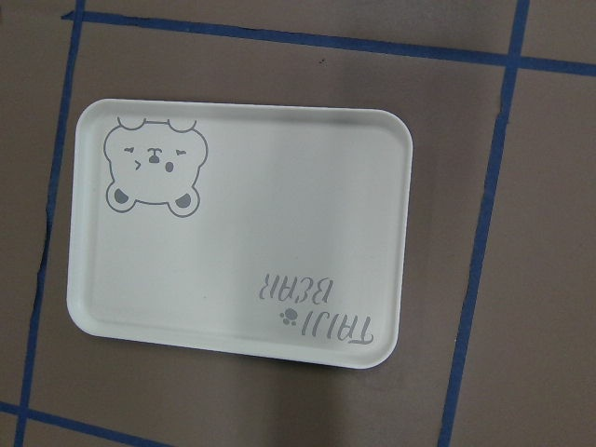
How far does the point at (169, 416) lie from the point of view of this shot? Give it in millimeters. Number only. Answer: 408
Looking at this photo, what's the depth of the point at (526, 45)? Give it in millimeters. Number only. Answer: 358
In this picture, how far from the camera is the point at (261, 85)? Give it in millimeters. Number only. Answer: 390
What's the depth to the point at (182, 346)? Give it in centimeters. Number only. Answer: 40.3
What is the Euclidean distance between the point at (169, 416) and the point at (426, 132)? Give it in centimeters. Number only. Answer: 35.1
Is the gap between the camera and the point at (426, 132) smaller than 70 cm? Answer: yes
